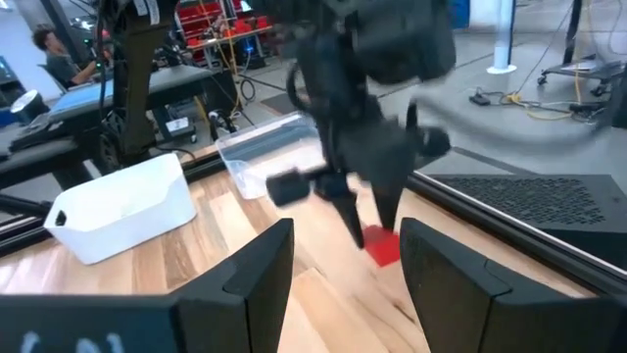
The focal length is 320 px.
Which has the larger distance to the camera, the spot at column 239, row 255 or the spot at column 468, row 224? Tell me briefly. -> the spot at column 468, row 224
Compute the norm of the vector from the spot at column 137, row 149 to the spot at column 43, row 159. Tell me briefly. -> approx 50.3 cm
The spot at column 137, row 149 and the spot at column 513, row 115: which one is nearer to the camera? Answer in a sentence. -> The spot at column 137, row 149 is nearer the lens.
Tell me how far into the scene the spot at column 343, row 255 sits, measured from the camera. Tell me briefly. -> Looks like 39.3 cm.
Which of these two is further from the camera: the spot at column 43, row 159, the spot at column 463, row 200? Answer in a sentence. -> I'd go with the spot at column 43, row 159.
